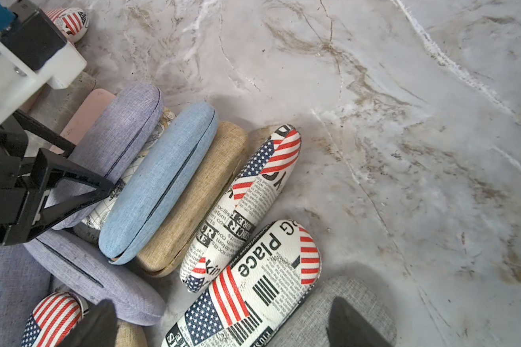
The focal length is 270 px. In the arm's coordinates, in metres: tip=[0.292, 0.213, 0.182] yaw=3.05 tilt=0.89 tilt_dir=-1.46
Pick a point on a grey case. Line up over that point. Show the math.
Grey case: at (300, 336)
Spot straight below the gripper: (263, 295)
Offset right in the image: about 0.026 m
Offset up in the image: about -0.025 m
Image right, in the arm's axes = (cos(yaw), sin(yaw)) = (cos(3.05), sin(3.05)) = (-0.996, 0.091)
Image up, in the arm's axes = (-sin(yaw), cos(yaw)) = (-0.091, -0.996)
Move = offset right * image right + offset up * image up = 0.026 * (-0.996, 0.091) + (-0.025) * (-0.091, -0.996) = (-0.024, 0.027) m
New position = tip + move = (0.292, 0.213) + (-0.024, 0.027) = (0.268, 0.240) m
Length of the move = sqrt((-0.024)^2 + 0.027^2) = 0.036 m
Already lined up (within 0.02 m)? 0.036 >= 0.02, so no
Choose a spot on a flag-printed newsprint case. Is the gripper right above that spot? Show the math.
Flag-printed newsprint case: at (239, 316)
Spot straight below the gripper: (263, 295)
Offset right in the image: about -0.020 m
Offset up in the image: about -0.015 m
Image right, in the arm's axes = (cos(yaw), sin(yaw)) = (cos(3.05), sin(3.05)) = (-0.996, 0.091)
Image up, in the arm's axes = (-sin(yaw), cos(yaw)) = (-0.091, -0.996)
Move = offset right * image right + offset up * image up = -0.020 * (-0.996, 0.091) + (-0.015) * (-0.091, -0.996) = (0.021, 0.013) m
New position = tip + move = (0.292, 0.213) + (0.021, 0.013) = (0.313, 0.226) m
Length of the move = sqrt(0.021^2 + 0.013^2) = 0.025 m
Lined up (within 0.02 m)? 0.025 >= 0.02, so no
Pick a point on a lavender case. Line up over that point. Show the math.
Lavender case: at (127, 118)
Spot straight below the gripper: (263, 295)
Offset right in the image: about -0.110 m
Offset up in the image: about 0.136 m
Image right, in the arm's axes = (cos(yaw), sin(yaw)) = (cos(3.05), sin(3.05)) = (-0.996, 0.091)
Image up, in the arm's axes = (-sin(yaw), cos(yaw)) = (-0.091, -0.996)
Move = offset right * image right + offset up * image up = -0.110 * (-0.996, 0.091) + 0.136 * (-0.091, -0.996) = (0.097, -0.145) m
New position = tip + move = (0.292, 0.213) + (0.097, -0.145) = (0.389, 0.068) m
Length of the move = sqrt(0.097^2 + (-0.145)^2) = 0.174 m
Already lined up (within 0.02 m)? 0.174 >= 0.02, so no
